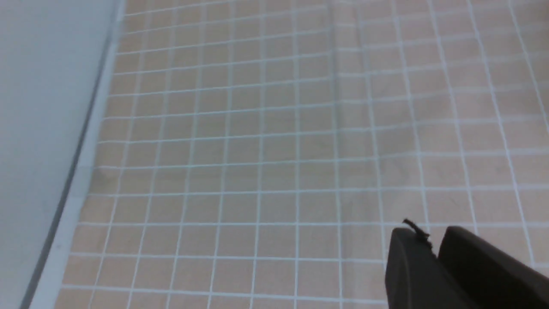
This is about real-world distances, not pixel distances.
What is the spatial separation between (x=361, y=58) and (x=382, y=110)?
3.34 inches

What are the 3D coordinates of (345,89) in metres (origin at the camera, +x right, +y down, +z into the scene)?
(0.090, -0.090, 0.505)

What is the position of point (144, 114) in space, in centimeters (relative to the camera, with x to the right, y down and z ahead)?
(-19.0, -6.5, 55.9)

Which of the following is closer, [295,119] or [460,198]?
[460,198]

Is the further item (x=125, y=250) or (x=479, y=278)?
(x=125, y=250)

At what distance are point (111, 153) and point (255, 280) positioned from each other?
0.273 meters

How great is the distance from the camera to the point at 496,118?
0.450m

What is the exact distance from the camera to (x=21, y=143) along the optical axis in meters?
0.477

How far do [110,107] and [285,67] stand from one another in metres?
0.267

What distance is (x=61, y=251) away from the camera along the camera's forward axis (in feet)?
1.613

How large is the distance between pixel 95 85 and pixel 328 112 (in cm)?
36.6

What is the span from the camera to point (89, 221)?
1.648ft

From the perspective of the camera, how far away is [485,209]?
16.32 inches

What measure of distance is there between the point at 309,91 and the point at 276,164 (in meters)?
0.112

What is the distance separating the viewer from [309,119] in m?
0.501

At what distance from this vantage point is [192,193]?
1.610 ft

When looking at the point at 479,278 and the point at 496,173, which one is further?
the point at 496,173

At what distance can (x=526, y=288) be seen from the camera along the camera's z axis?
8.0cm

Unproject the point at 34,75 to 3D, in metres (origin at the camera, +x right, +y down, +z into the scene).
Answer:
(-0.312, -0.108, 0.501)

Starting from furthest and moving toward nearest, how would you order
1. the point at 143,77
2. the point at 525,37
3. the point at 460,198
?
the point at 143,77, the point at 525,37, the point at 460,198

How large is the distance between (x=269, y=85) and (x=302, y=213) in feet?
0.624

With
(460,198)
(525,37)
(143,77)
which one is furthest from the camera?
(143,77)

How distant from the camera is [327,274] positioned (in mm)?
418
